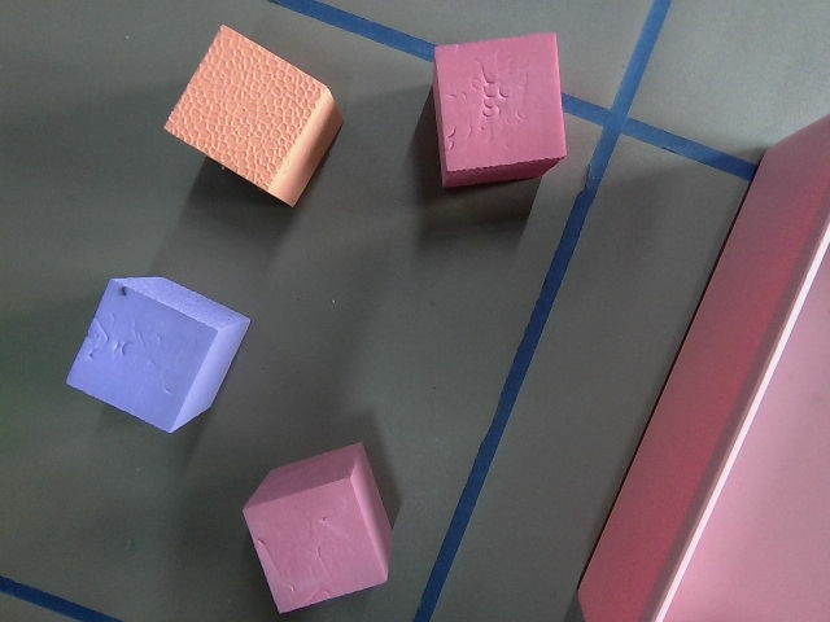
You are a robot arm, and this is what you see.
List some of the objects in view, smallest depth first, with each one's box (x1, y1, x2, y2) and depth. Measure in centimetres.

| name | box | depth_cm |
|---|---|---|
| orange cube | [165, 26, 342, 206] | 29.5 |
| pink cube | [433, 32, 567, 187] | 29.7 |
| blue cube | [67, 277, 250, 432] | 30.5 |
| pink cube | [244, 443, 392, 613] | 31.0 |
| pink box | [580, 117, 830, 622] | 36.4 |

